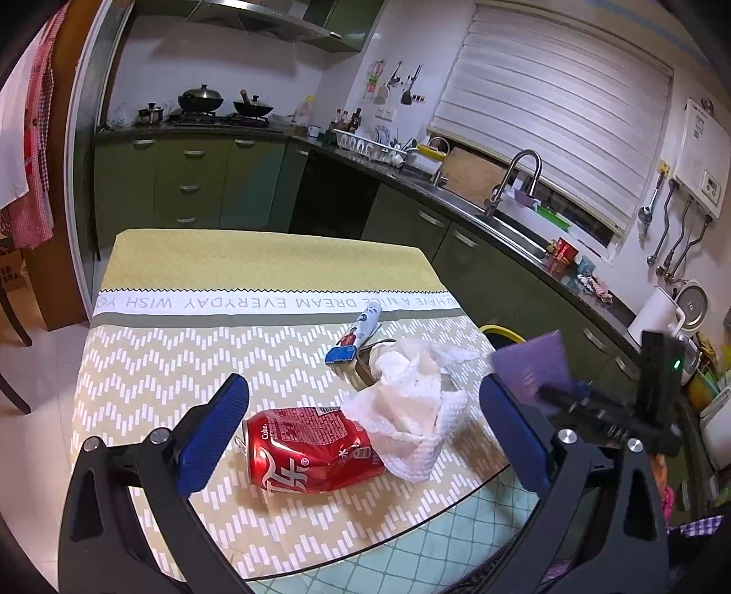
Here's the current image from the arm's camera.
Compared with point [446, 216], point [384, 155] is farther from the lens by 50.6 cm.
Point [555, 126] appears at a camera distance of 108.4 cm.
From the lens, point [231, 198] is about 163.9 cm away.
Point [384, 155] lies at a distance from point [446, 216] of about 77.7 cm.
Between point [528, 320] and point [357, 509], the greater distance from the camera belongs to point [528, 320].
